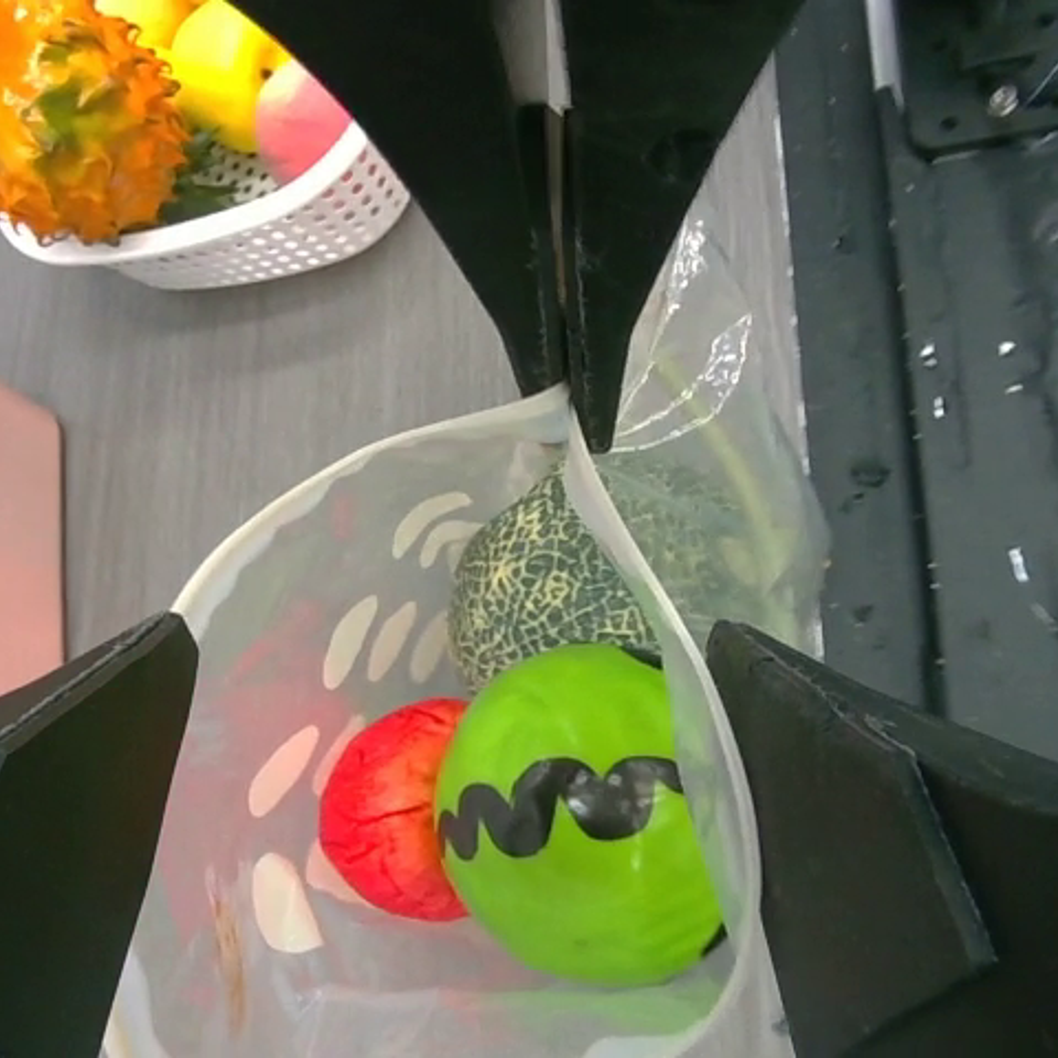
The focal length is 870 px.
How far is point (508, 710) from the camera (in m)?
0.20
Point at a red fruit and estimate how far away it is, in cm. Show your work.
Pixel: (375, 805)
Edges: (391, 715), (393, 914)
Size in the image = sqrt((393 - 391)^2 + (914 - 715)^2) = 199 px
Actual size: about 5.6 cm
Depth = focal length * actual size / size in the image = 870 * 5.6 / 199 = 24.5 cm
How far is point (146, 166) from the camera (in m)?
0.37
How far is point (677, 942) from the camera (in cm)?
18.8
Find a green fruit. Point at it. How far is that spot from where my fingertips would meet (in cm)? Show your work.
Where the fingertips would meet: pixel (454, 640), depth: about 14.9 cm
Green fruit: pixel (567, 836), depth: about 18.6 cm
Ahead = object depth - fingertip depth = 18.6 - 14.9 = 3.7 cm
Right of the fingertips: about 2.4 cm
Down from the fingertips: about 4.7 cm
Total distance = sqrt(ahead^2 + right^2 + down^2) = sqrt(3.7^2 + 2.4^2 + 4.7^2) = 6.4 cm
